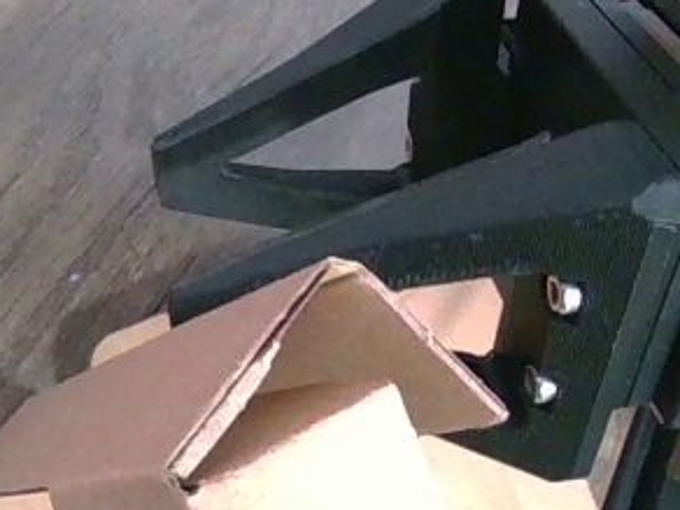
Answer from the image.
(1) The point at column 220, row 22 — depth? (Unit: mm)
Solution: 265 millimeters
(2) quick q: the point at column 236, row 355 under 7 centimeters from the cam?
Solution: No
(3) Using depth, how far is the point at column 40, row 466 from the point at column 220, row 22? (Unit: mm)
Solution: 167 millimeters
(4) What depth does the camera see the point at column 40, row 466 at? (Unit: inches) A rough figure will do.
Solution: 5 inches
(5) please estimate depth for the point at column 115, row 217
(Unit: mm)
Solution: 231 millimeters
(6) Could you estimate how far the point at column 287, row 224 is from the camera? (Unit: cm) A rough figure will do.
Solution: 20 centimeters
